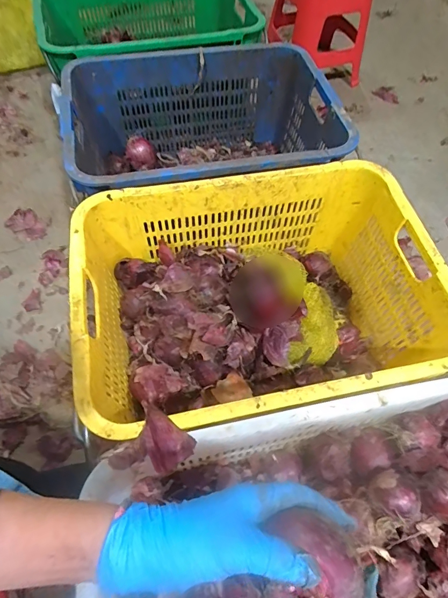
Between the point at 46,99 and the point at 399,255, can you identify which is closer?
the point at 399,255

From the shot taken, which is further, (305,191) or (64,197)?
(64,197)

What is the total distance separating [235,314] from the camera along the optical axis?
0.758m

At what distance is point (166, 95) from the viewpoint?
99.4 cm

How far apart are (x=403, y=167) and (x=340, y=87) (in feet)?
1.422

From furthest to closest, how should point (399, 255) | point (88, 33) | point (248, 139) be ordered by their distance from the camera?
point (88, 33) → point (248, 139) → point (399, 255)

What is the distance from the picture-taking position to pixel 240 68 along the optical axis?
990 mm

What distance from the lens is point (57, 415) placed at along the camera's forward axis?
2.573 feet

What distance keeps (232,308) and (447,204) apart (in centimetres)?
79.5

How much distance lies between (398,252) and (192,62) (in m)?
0.717

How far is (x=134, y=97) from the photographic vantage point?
99.5cm

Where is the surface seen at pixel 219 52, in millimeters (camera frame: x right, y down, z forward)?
(-12, -636, 958)

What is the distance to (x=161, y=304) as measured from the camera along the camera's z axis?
2.442ft

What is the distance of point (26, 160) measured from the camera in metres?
1.152

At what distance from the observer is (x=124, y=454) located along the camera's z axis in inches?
18.41

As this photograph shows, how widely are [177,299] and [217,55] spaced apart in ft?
2.212

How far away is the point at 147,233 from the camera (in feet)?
2.531

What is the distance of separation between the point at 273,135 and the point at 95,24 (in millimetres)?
795

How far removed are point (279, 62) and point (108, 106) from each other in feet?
1.558

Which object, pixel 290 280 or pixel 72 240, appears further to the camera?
pixel 290 280

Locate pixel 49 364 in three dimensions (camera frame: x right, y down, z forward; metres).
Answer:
(-0.388, 0.145, 0.826)

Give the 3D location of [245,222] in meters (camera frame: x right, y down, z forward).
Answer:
(0.047, -0.166, 0.803)

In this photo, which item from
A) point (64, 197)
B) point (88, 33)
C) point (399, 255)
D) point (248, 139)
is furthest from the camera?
point (88, 33)
